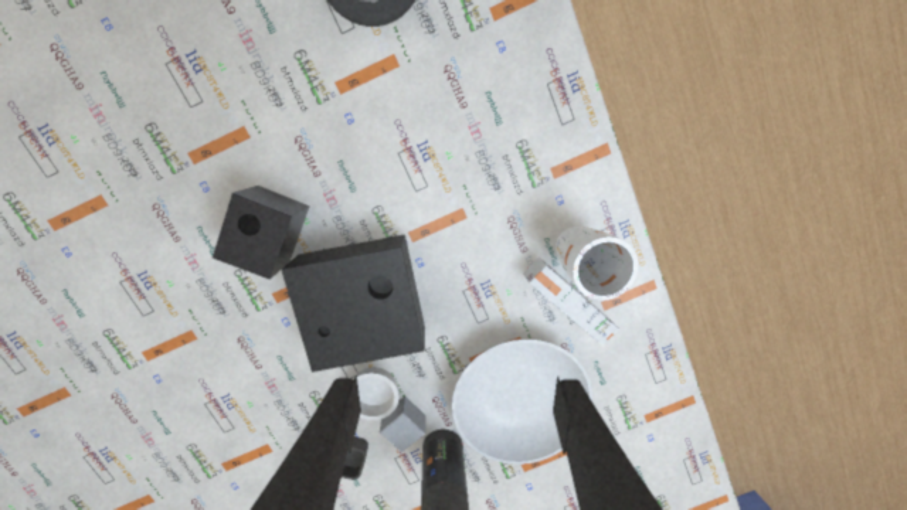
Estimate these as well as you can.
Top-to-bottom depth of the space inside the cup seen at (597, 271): 80 mm
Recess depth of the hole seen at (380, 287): 16 mm
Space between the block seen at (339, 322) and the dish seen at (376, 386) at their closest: 29 mm
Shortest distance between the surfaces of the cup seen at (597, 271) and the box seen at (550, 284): 8 mm
